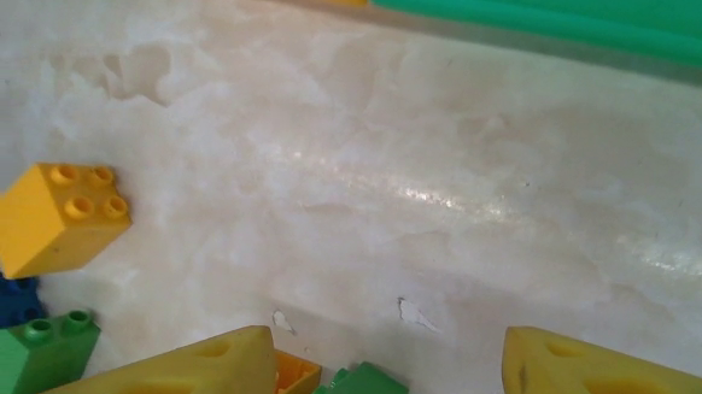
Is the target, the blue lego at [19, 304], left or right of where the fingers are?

left

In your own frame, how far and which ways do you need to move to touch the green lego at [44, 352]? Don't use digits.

one hundred thirty-eight millimetres left / seventy-six millimetres down / seventy-one millimetres forward

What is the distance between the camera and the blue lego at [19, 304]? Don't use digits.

two hundred sixteen millimetres

